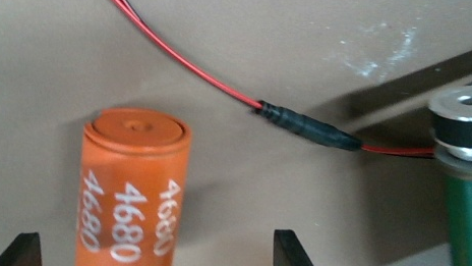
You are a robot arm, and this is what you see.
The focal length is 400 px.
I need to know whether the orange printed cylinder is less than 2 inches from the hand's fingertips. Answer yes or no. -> Yes
